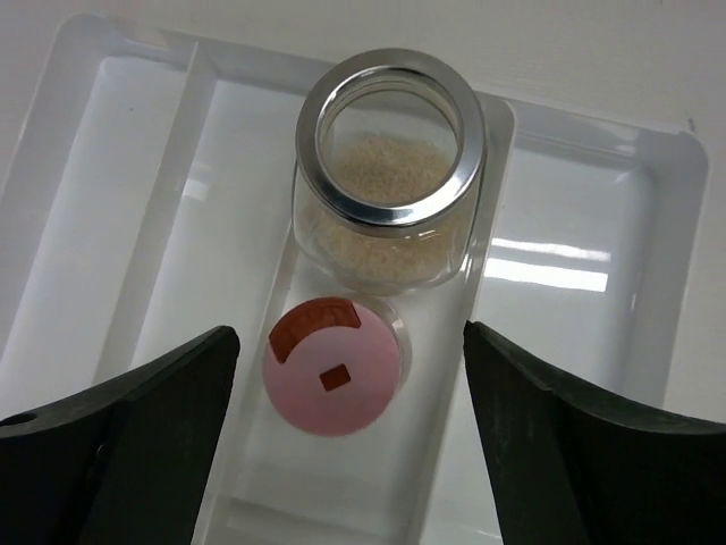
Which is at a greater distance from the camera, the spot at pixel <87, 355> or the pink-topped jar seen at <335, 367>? the spot at pixel <87, 355>
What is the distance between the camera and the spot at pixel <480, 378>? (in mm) The spot at pixel <480, 378> sits about 127 mm away.
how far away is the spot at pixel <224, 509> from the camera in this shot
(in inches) That's 9.7 in.
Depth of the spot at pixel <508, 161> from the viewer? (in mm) That's 258 mm.
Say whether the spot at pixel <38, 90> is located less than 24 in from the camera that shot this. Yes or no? yes
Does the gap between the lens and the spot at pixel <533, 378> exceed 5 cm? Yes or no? yes
